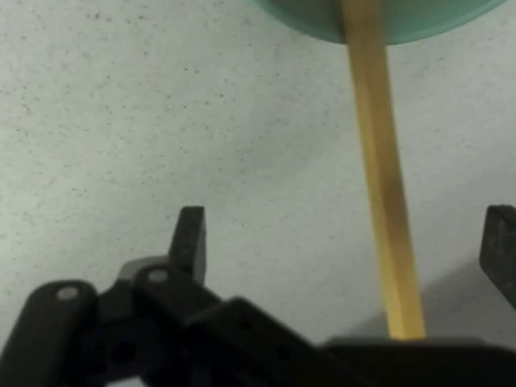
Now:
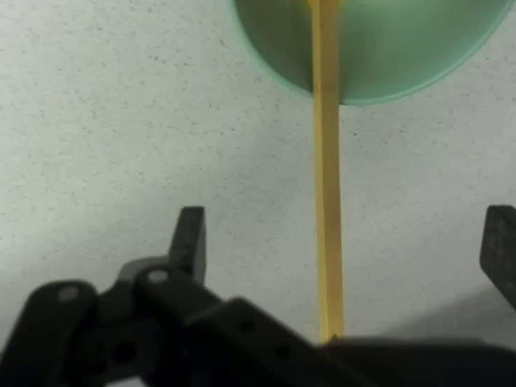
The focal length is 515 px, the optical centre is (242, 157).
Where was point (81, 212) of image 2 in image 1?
[43, 233]
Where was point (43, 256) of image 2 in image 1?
[7, 291]
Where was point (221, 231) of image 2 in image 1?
[225, 220]
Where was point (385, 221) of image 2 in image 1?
[423, 173]
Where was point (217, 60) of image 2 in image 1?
[185, 5]
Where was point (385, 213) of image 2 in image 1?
[423, 163]
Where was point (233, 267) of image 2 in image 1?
[246, 257]
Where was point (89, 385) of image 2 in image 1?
on the gripper
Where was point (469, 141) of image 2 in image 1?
out of view
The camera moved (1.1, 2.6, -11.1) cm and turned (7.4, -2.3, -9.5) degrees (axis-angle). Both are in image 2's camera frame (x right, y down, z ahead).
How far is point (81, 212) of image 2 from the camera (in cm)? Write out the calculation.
Match in image 1: (43, 233)
Lens distortion: small
Without the rotation = (43, 233) rotated by (-7.4, 2.3, 9.5) degrees = (47, 268)
Parallax in y = 268 - 212 = 56 px
Pixels from centre = 268 - 157 = 111 px
Depth = (focal length * move down - pixels from centre * move ahead) / parallax = (515 * 2.6 - 111 * (-11.1)) / 56 = (1339 - (-1232.1)) / 56 = 2571.1 / 56 = 45.9 cm
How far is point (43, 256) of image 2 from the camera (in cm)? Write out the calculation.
Match in image 1: (7, 291)
Lens distortion: small
Without the rotation = (7, 291) rotated by (-7.4, 2.3, 9.5) degrees = (-1, 321)
Parallax in y = 321 - 256 = 65 px
Pixels from centre = 321 - 157 = 164 px
Depth = (focal length * move down - pixels from centre * move ahead) / parallax = (515 * 2.6 - 164 * (-11.1)) / 65 = (1339 - (-1820.4)) / 65 = 3159.4 / 65 = 48.6 cm
